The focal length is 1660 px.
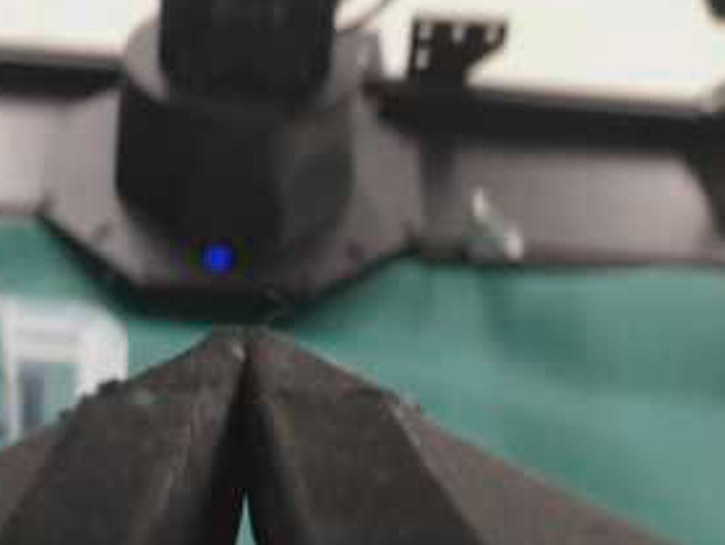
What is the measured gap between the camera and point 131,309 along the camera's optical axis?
32.20 inches

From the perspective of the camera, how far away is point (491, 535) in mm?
104

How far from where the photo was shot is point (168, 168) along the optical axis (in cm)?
82.8

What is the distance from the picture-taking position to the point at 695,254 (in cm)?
91.6

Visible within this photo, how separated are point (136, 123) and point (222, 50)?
0.060m

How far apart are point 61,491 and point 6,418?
1.657 ft

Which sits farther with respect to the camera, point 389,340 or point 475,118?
point 475,118

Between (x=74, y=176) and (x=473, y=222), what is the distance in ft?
0.699

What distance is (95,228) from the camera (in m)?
0.838

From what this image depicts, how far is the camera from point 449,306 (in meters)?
0.849

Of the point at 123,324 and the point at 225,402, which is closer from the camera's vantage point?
the point at 225,402

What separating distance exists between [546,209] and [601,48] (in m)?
1.569

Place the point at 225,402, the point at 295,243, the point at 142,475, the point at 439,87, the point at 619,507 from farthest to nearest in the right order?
the point at 439,87
the point at 295,243
the point at 619,507
the point at 225,402
the point at 142,475

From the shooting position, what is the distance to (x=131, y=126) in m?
0.840

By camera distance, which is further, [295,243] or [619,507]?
[295,243]

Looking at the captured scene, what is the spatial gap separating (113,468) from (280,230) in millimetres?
725

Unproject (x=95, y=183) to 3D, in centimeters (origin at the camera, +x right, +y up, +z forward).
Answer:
(-14.1, 4.7, 87.0)

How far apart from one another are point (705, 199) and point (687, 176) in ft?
0.072

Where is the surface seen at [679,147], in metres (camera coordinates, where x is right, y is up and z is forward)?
(0.186, 0.074, 0.998)

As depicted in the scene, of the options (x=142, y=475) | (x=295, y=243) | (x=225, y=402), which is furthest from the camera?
(x=295, y=243)

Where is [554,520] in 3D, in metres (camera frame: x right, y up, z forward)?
(0.012, -0.016, 0.107)

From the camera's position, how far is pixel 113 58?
977 mm

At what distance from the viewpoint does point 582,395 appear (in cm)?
81.1
